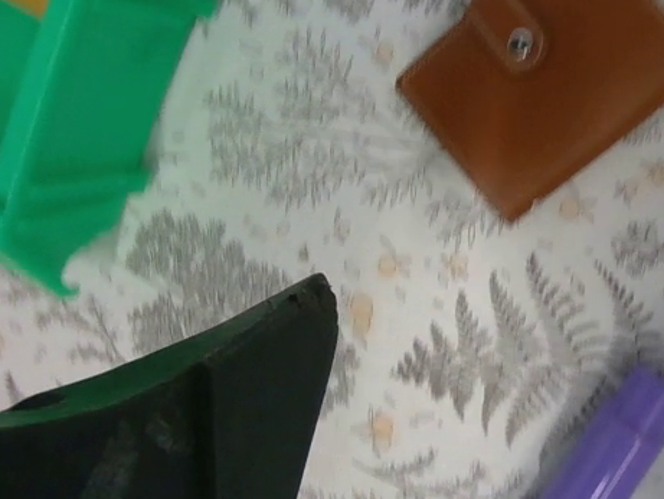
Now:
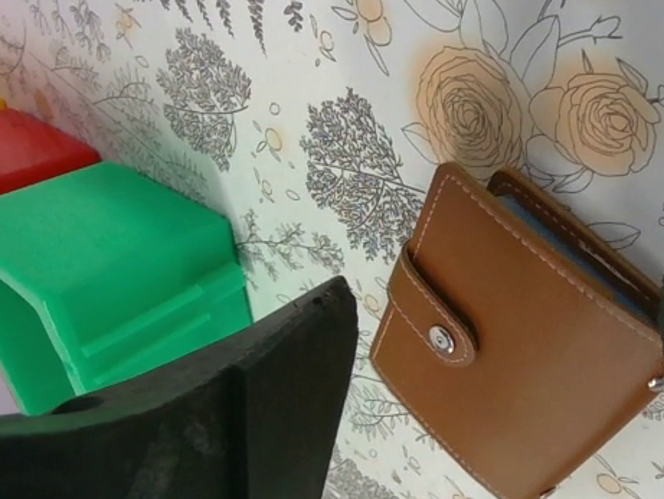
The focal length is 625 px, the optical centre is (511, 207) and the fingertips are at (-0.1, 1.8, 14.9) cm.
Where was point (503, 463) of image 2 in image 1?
[521, 171]
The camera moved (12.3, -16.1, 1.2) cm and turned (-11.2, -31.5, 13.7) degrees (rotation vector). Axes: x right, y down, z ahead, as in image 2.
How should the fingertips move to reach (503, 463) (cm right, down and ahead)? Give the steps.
In image 1: (521, 171)
Lens distortion: small
With the camera's turn undone = (521, 171) rotated by (11.2, 31.5, -13.7) degrees = (884, -25)
Parallax in y = -25 - 463 = -488 px
Pixels from centre = -25 - 207 = -232 px
Depth = (focal length · move down - pixels from centre · move ahead) / parallax = (625 · (-16.1) - (-232) · 1.2) / (-488) = (-10062.5 - (-278.4)) / (-488) = -9784.1 / (-488) = 20.0 cm
Right of the camera = (x - centre x) · depth / focal length = (503 - 511) · 20.0 / 625 = -0.3 cm
Down from the camera = (y - centre y) · depth / focal length = (463 - 207) · 20.0 / 625 = 8.2 cm
From the fingertips = (right, down, depth) - fingertips = (-0.3, 8.2, 20.0) - (-0.1, 1.8, 14.9) = (-0.2, 6.4, 5.1) cm
Between the fingers? no
